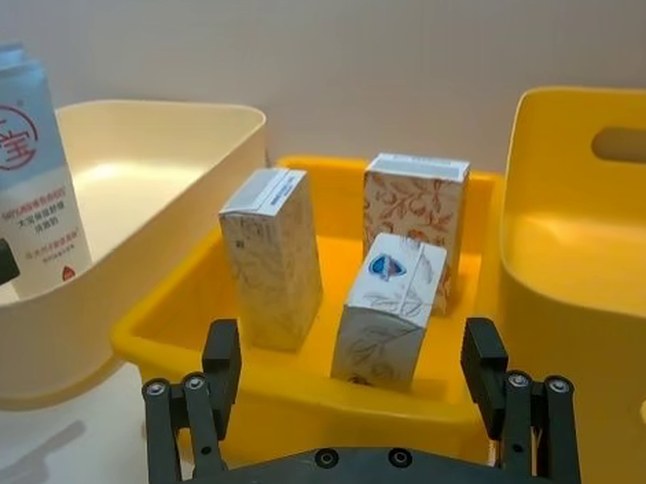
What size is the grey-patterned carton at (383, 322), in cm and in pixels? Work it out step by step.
True size ≈ 7.1 cm
Endpoints: (366, 384), (408, 237)
Size in pixels = √((408 - 366)² + (384 - 237)²) = 153 px
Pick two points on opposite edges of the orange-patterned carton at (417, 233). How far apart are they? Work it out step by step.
True size ≈ 6.2 cm
Endpoints: (364, 227), (461, 238)
Size in pixels = √((461 - 364)² + (238 - 227)²) = 98 px
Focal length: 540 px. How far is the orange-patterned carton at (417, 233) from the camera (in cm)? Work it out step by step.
Depth = focal length × true size / size in pixels = 540 × 6.2 / 98 = 34.2 cm
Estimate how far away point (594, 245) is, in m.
0.44
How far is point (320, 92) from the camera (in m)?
0.51
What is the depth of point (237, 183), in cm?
47.2
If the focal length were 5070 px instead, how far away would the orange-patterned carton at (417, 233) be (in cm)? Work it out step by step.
Depth = focal length × true size / size in pixels = 5070 × 6.2 / 98 = 320.8 cm
